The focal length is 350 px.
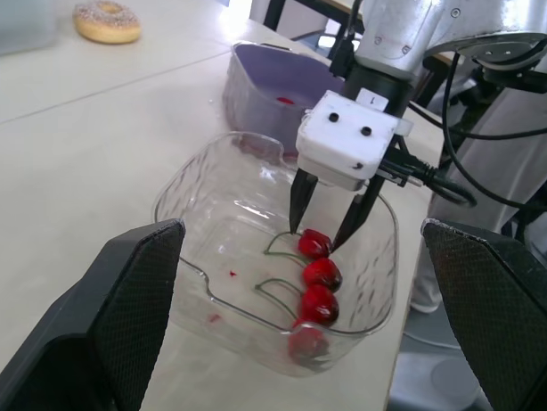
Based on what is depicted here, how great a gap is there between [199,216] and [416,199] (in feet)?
0.92

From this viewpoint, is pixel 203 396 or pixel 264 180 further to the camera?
pixel 264 180

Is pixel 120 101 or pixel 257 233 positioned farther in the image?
pixel 120 101

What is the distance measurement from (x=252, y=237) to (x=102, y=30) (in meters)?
0.37

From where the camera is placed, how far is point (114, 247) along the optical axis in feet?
0.24

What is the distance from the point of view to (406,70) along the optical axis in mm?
213

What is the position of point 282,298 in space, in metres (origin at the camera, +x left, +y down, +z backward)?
(-0.007, 0.071, -0.269)

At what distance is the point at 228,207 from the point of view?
0.32 metres

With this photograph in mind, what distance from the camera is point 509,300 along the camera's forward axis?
0.07 meters

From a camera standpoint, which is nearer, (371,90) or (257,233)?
(371,90)

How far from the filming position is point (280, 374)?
22.4 centimetres

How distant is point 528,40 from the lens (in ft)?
0.76

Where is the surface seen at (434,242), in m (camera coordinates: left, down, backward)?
(-0.045, 0.010, -0.097)

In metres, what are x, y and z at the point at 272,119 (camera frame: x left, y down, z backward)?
(0.001, -0.088, -0.357)

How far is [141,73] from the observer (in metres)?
0.45

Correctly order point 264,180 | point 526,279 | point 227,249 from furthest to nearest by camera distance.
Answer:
point 264,180 → point 227,249 → point 526,279

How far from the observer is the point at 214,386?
0.679 feet

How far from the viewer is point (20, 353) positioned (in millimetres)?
55

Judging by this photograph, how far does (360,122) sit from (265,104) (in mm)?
176

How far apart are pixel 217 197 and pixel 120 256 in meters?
0.25

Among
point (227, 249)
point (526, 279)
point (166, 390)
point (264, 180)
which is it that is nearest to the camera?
point (526, 279)

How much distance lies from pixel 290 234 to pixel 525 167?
0.87 m

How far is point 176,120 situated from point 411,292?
302mm
